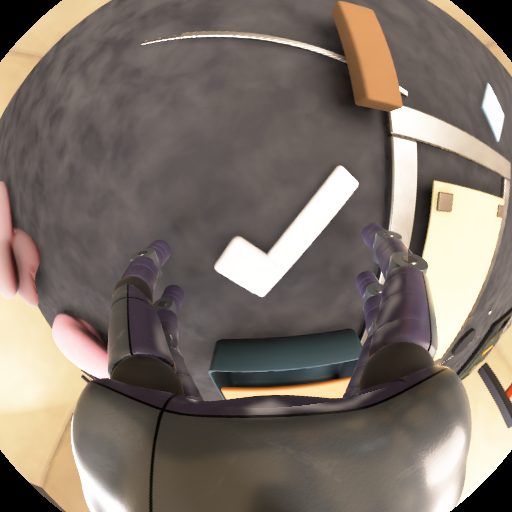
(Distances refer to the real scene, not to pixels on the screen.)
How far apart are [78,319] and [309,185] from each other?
0.407 m

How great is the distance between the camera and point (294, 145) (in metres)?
0.134

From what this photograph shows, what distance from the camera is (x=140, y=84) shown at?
10.6cm

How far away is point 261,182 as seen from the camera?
0.148 meters

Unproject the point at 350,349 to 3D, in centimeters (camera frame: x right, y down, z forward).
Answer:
(10.6, 10.5, 18.2)

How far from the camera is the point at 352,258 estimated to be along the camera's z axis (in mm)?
174

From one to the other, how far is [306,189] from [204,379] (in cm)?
32.2

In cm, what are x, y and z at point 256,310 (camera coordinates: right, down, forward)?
(0.1, 5.9, 20.3)

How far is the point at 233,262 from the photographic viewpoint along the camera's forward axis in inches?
6.61

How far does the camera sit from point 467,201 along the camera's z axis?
11.9 centimetres

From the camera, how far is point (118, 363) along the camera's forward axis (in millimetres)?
41

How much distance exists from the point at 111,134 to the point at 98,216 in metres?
0.090

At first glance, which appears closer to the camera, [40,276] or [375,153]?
[375,153]

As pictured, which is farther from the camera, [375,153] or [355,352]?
[355,352]

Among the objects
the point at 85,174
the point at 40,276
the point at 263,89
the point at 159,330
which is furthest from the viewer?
the point at 40,276

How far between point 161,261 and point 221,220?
62 millimetres

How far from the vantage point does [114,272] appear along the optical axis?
19.1cm

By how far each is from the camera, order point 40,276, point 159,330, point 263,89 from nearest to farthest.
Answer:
point 159,330
point 263,89
point 40,276

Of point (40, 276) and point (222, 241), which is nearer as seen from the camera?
point (222, 241)

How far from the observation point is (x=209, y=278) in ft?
0.616

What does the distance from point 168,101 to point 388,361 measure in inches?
8.20

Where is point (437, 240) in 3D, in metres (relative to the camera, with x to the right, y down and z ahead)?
(0.194, -0.017, 0.142)

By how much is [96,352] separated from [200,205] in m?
0.287
